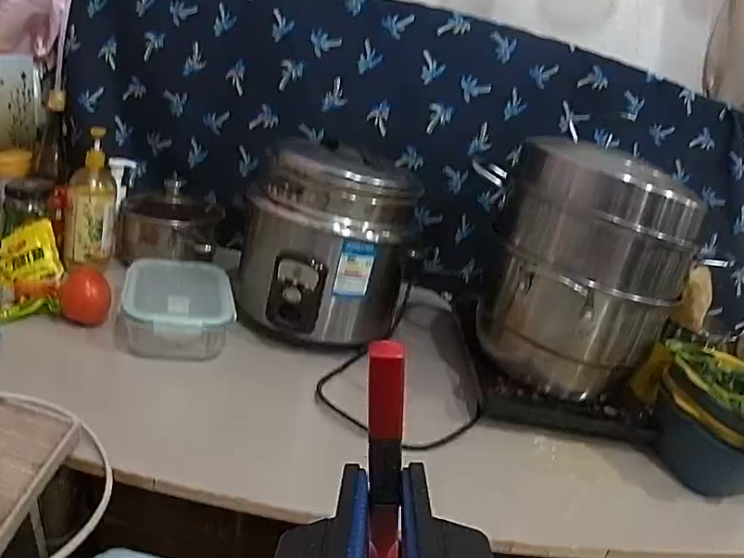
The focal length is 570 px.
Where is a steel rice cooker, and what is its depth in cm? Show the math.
Location: (331, 243)
Endpoints: (245, 231), (408, 265)
Span in the image = sqrt((408 - 245)**2 + (265 - 231)**2) = 167 px
True span ~ 22.9 cm
Depth = focal length * true span / span in the image = 570 * 22.9 / 167 = 78.2 cm
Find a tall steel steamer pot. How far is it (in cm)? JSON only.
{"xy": [594, 266], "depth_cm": 65.7}
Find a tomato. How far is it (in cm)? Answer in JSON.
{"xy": [84, 293], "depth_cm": 67.8}
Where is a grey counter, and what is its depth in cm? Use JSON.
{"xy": [243, 415], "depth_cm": 62.4}
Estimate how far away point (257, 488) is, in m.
0.52
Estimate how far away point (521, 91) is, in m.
0.90
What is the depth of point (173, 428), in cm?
56.9
